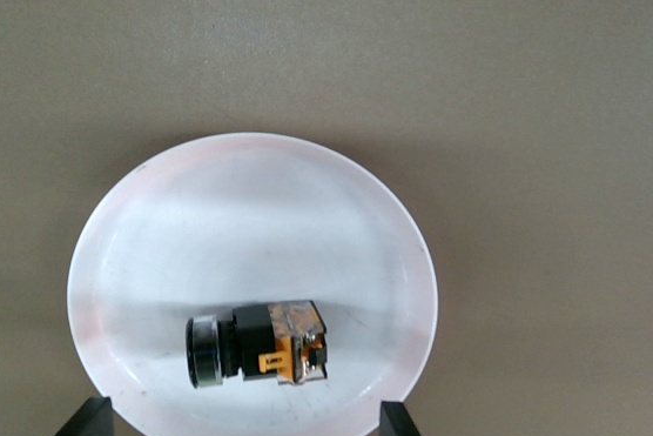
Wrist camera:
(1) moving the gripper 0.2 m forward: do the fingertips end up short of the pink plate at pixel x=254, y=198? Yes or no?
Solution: No
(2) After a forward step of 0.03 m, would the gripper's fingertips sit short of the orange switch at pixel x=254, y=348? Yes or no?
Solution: Yes
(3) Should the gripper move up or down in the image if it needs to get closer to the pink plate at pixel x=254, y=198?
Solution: Up
